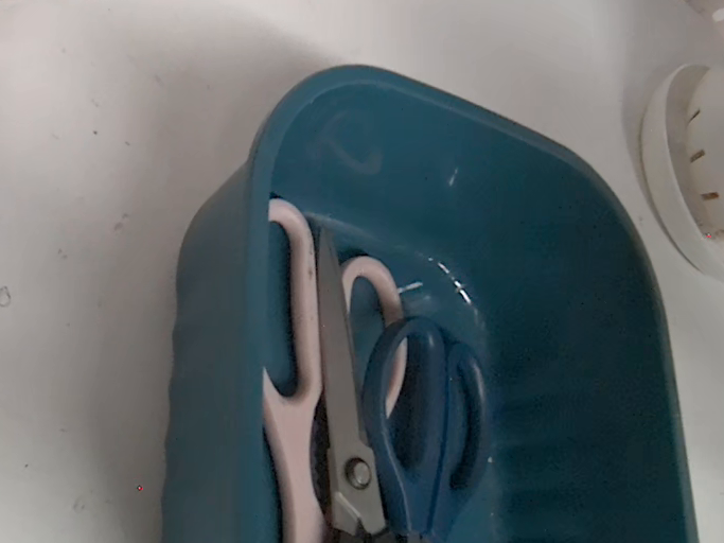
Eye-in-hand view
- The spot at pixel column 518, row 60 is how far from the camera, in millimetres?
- 397 millimetres.
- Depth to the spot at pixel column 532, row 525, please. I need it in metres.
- 0.282 metres.
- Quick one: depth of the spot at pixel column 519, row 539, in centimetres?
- 28.4 centimetres.
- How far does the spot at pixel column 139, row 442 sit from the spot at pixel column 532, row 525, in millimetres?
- 151 millimetres.
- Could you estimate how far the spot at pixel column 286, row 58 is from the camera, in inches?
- 11.4 inches.
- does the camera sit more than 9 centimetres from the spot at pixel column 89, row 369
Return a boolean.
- True
